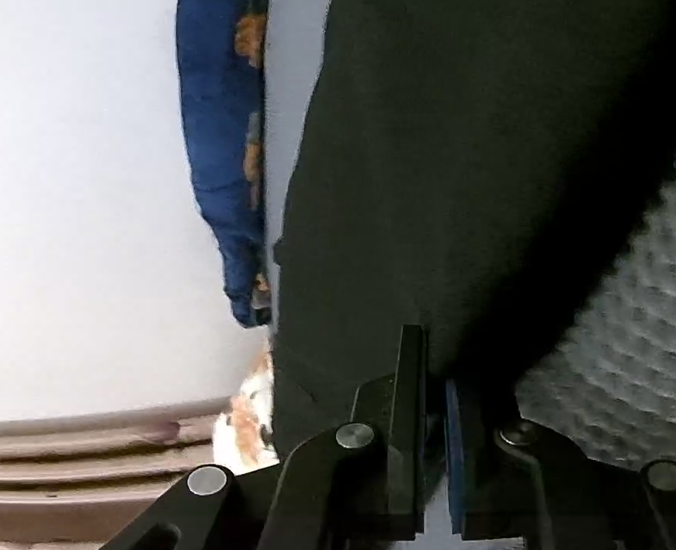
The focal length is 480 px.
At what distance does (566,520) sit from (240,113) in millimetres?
603

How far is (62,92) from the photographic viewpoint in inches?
23.36

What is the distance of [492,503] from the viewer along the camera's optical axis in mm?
69

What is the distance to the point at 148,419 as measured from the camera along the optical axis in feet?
4.467

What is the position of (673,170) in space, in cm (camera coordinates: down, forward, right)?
(-1.6, 6.4, 5.5)

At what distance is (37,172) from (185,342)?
23.20 inches

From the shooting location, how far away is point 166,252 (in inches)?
35.55

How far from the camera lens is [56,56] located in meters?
0.547

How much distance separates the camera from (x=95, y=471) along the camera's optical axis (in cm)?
119.7

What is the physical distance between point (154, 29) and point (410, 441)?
0.655 meters

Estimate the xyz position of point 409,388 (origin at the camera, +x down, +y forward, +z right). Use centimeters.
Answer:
(2.4, 9.9, 1.4)

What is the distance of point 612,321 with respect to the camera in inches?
3.38

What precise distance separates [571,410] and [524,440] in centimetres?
3.5

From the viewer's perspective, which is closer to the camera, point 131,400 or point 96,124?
point 96,124

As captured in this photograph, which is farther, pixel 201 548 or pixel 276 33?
pixel 276 33

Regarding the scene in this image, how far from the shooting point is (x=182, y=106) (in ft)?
1.979

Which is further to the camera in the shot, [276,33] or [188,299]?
[188,299]
